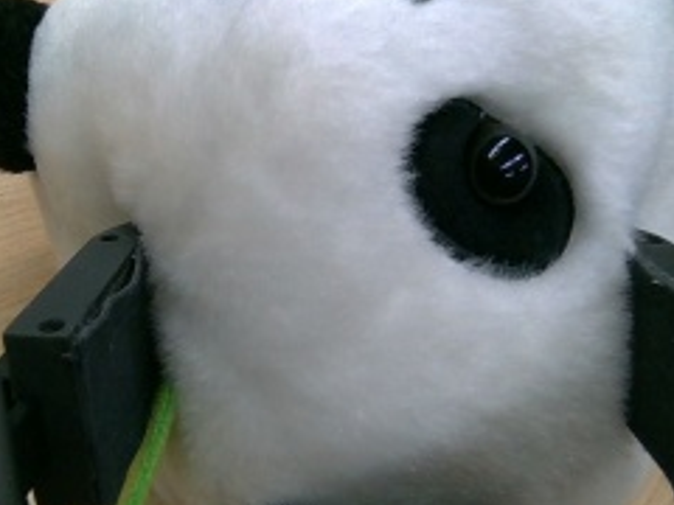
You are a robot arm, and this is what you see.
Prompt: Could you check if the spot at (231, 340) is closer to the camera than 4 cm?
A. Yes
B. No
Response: B

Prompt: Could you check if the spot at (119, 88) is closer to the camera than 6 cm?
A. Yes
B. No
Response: B

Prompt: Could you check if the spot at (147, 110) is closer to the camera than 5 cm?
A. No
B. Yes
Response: A

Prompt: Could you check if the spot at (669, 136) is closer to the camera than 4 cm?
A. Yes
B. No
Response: B

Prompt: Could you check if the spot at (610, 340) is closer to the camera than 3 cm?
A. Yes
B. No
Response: B

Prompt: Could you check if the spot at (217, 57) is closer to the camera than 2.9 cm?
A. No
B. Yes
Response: A

